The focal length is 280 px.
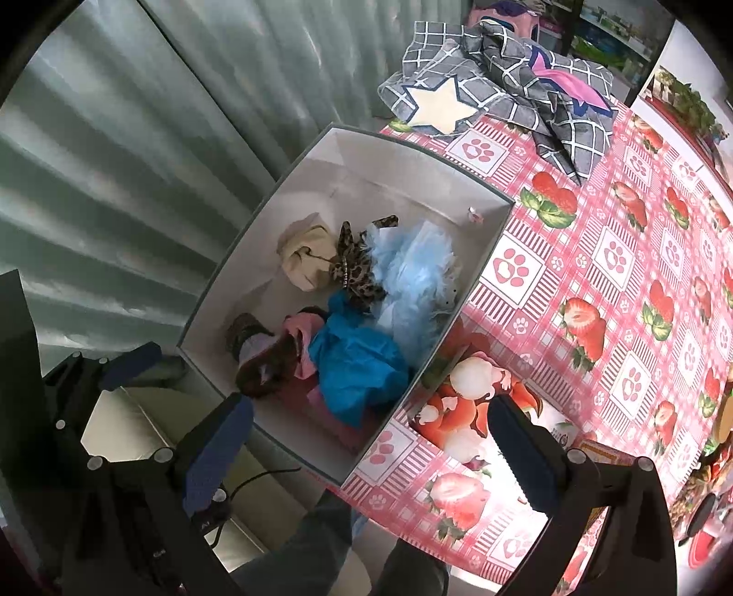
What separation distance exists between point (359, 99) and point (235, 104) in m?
0.545

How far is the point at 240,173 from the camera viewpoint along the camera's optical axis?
734 millimetres

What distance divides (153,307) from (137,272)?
0.150 metres

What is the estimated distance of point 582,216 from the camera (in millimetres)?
323

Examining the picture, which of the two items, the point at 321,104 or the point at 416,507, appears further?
the point at 321,104

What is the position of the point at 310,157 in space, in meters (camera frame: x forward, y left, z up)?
(0.299, 0.065, 0.164)

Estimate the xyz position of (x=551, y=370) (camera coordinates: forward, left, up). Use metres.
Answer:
(0.276, -0.219, -0.083)

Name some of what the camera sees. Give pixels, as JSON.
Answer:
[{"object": "colourful flat packet", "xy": [472, 404]}, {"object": "white box", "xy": [293, 193]}, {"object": "crumpled blue cloth", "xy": [352, 362]}, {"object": "white star", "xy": [442, 107]}, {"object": "striped knit hat", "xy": [260, 353]}, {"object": "red strawberry-and-paw tablecloth", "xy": [619, 257]}]

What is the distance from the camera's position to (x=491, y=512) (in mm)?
237

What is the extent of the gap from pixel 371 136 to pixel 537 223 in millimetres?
244

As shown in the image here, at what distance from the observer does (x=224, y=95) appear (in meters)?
0.498

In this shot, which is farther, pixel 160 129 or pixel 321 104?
pixel 321 104

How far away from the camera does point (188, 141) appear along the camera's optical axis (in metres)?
0.514

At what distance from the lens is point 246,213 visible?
0.867 metres

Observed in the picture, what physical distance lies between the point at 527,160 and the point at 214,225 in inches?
32.87

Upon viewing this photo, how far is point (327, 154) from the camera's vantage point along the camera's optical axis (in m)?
0.309

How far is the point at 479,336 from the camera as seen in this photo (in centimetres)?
29.7
